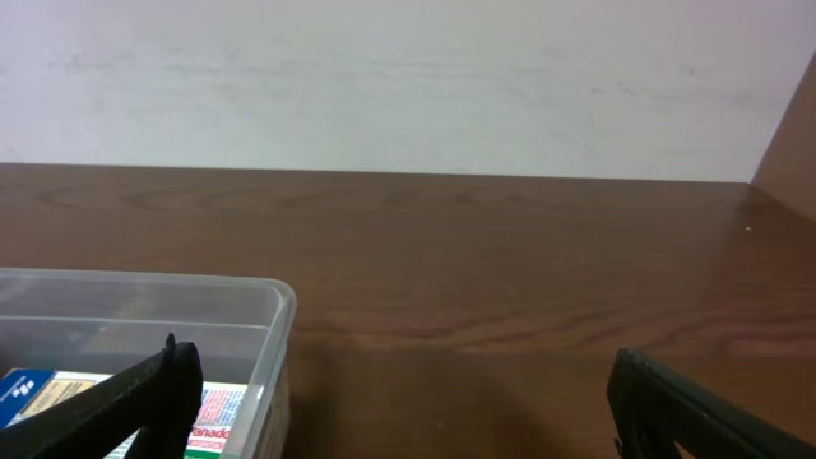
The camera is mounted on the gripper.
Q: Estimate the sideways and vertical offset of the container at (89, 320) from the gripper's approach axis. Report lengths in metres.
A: Left: 0.195 metres, down: 0.086 metres
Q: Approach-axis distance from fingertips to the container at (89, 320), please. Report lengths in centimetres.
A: 13.3 centimetres
